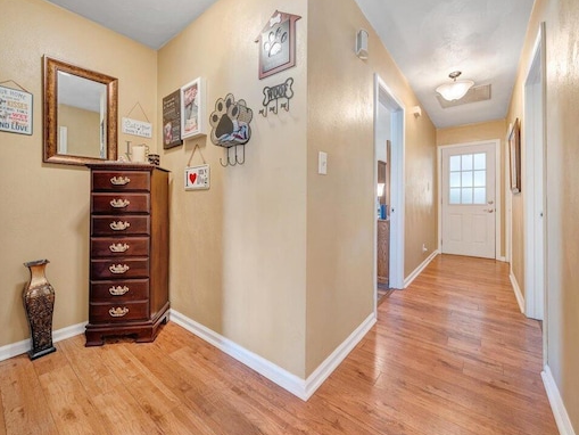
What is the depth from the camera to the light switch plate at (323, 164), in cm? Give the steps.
Edges: (323, 151), (322, 174)
Real span parallel to the image plane ≈ 13.4 cm
Span in the image = √((323 - 322)² + (174 - 151)²) = 23 px
Focal length ≈ 260 px
Distance from the camera = focal length · real span / span in the image = 260 · 13.4 / 23 = 151.5 cm
